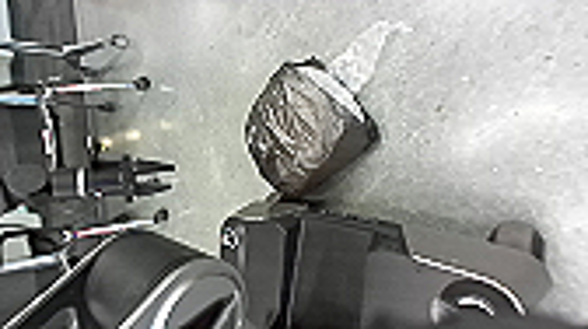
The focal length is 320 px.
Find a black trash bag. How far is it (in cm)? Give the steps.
Position in the image: (309, 131)
Edge pixels: (263, 91), (337, 165)
Span in pixels = √((337 − 263)² + (165 − 91)²) = 105 px
Real span ≈ 25.3 cm
Distance from the camera = focal length × real span / span in pixels = 320 × 25.3 / 105 = 77.1 cm
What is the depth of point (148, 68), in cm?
158.5
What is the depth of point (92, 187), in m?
0.61
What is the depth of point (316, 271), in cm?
66.4
